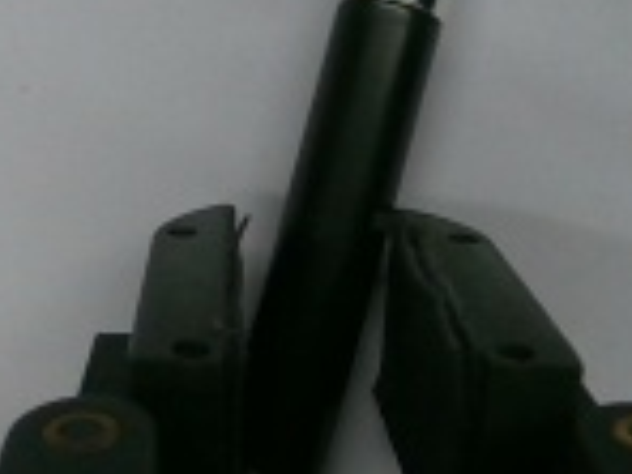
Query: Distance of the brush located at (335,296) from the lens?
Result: 9.1 cm.
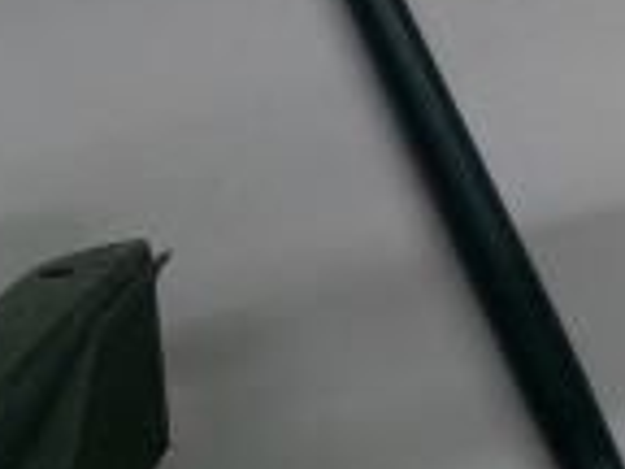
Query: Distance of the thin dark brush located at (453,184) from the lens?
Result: 11.5 cm.
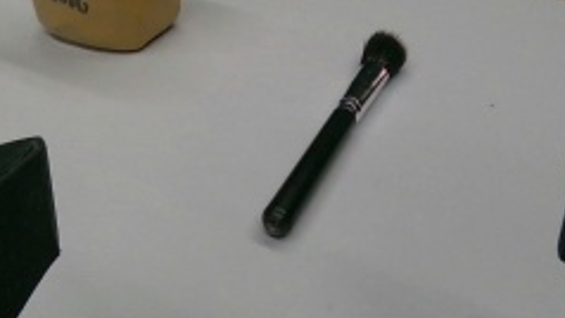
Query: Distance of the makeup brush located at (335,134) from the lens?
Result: 21.7 cm.
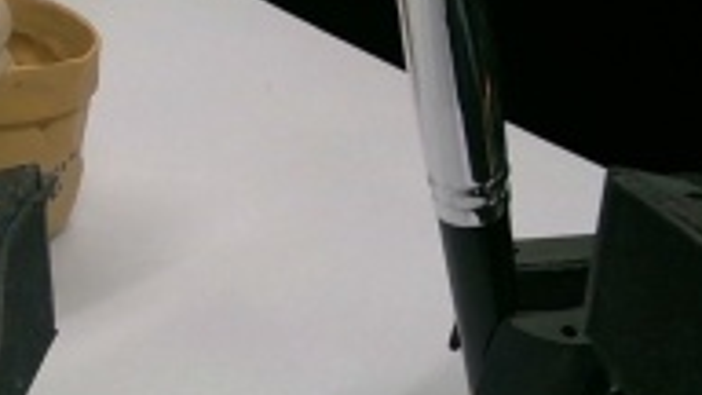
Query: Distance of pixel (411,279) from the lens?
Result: 34.3 cm.
